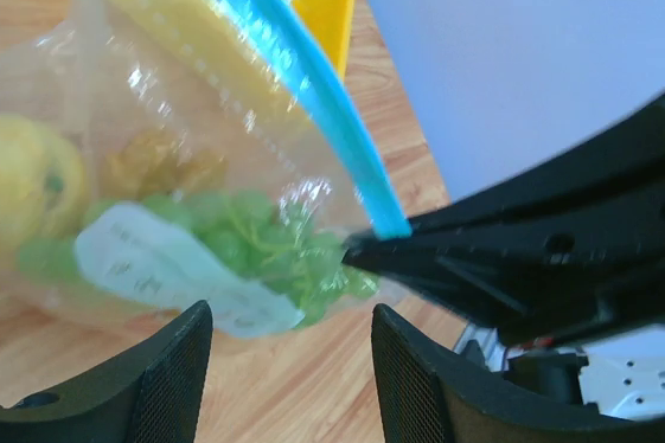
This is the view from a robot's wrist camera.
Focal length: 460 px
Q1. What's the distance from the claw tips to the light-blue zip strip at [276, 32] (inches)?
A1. 3.5

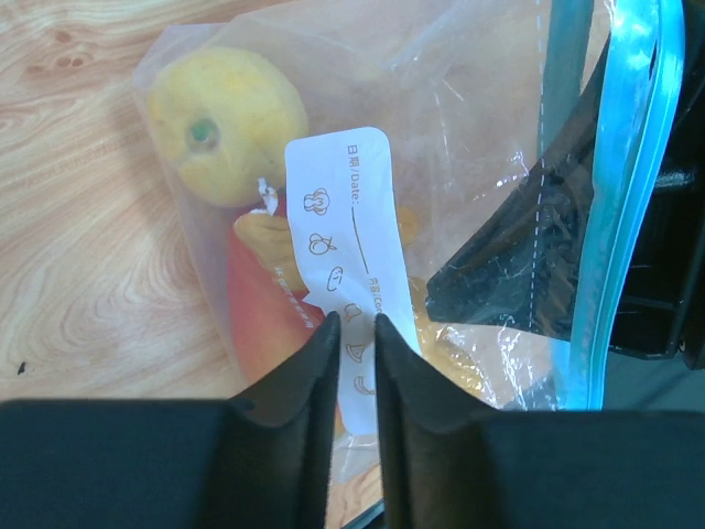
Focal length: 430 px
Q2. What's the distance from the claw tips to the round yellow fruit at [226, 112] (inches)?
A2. 4.0

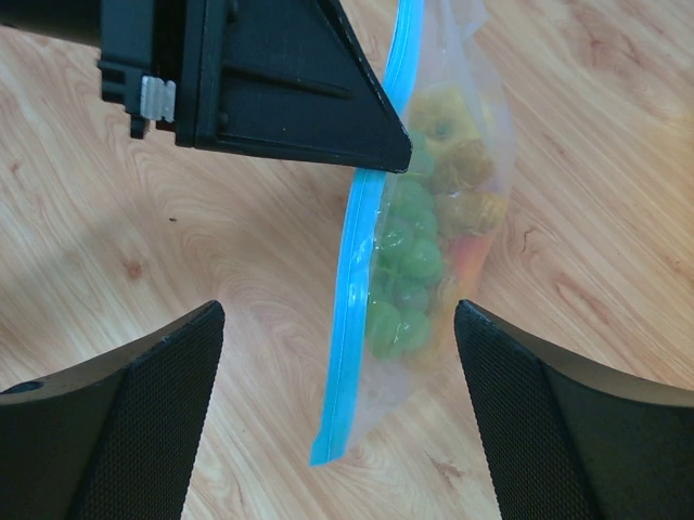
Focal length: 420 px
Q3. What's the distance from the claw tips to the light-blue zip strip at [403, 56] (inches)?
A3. 3.9

